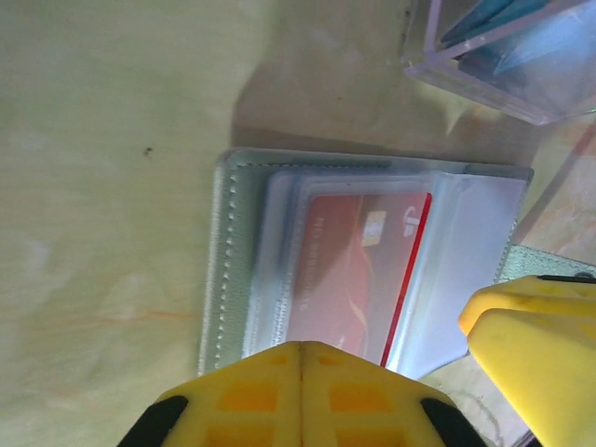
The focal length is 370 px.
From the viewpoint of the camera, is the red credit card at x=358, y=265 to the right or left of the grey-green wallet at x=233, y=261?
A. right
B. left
A
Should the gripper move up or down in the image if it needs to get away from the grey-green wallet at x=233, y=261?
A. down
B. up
A
